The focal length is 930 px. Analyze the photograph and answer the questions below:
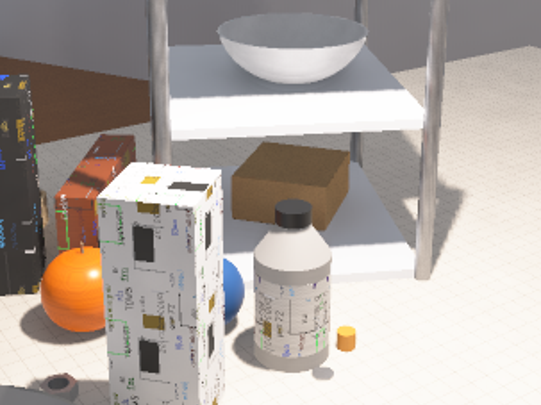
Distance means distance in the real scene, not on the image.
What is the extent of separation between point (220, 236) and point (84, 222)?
0.787 ft

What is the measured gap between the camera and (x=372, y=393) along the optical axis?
0.757m

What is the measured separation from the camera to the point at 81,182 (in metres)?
0.915

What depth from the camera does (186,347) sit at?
0.670 metres

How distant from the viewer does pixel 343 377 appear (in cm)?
77.7

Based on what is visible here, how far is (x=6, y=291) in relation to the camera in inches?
35.30

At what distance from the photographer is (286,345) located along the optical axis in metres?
0.772

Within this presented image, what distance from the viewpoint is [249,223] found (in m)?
1.019

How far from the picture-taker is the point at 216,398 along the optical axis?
0.736 m

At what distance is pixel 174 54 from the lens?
1063mm

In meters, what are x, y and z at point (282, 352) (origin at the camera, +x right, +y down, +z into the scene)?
(0.010, 0.122, 0.776)

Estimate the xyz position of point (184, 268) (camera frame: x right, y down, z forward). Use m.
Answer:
(-0.059, 0.045, 0.644)

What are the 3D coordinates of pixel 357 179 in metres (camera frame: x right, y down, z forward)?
(0.106, -0.029, 1.133)
